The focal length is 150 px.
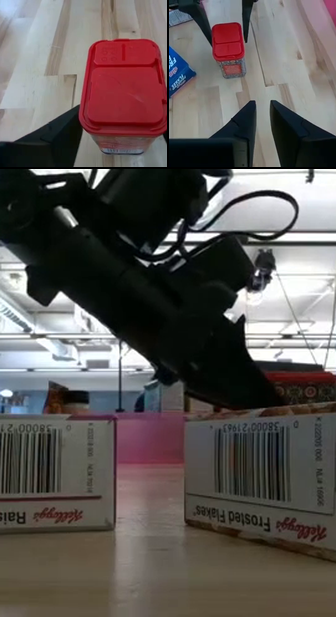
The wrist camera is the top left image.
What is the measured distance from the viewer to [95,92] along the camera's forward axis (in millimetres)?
80

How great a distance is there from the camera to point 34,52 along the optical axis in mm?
230

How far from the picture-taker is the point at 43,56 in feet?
0.728

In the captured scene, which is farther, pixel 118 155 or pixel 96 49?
pixel 118 155

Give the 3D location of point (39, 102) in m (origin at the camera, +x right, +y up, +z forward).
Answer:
(-0.050, -0.022, 0.182)

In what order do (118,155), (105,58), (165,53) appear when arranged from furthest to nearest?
1. (165,53)
2. (118,155)
3. (105,58)

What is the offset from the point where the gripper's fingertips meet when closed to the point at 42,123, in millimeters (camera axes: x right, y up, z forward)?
(-71, -23, 61)

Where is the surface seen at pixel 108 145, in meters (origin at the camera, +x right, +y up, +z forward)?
(0.016, -0.040, 0.094)

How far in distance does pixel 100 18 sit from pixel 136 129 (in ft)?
0.723

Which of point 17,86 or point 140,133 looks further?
point 17,86

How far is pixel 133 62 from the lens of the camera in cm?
8.5

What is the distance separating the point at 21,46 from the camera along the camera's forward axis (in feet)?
0.795

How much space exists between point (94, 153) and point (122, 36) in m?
0.162

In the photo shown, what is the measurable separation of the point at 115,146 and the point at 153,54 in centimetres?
6.4

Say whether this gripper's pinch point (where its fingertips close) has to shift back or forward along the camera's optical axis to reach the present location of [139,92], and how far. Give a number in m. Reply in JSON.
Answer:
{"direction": "back", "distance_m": 0.032}

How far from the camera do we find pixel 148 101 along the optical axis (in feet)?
0.232

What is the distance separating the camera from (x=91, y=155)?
139 millimetres

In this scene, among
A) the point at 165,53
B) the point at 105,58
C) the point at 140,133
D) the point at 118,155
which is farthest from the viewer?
the point at 165,53

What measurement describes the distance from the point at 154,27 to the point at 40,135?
8.73 inches

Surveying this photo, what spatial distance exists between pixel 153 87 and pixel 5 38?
254 mm

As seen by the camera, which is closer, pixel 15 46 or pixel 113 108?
pixel 113 108

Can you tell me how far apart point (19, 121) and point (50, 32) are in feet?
0.470

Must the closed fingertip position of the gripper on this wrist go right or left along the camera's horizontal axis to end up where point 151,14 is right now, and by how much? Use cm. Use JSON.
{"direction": "right", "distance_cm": 8.4}

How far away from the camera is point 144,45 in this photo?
91 mm

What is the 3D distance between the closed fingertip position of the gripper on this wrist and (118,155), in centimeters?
5.4

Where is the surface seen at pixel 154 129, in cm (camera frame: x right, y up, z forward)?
(3.3, -2.2, 6.6)

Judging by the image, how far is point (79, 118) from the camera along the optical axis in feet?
0.254
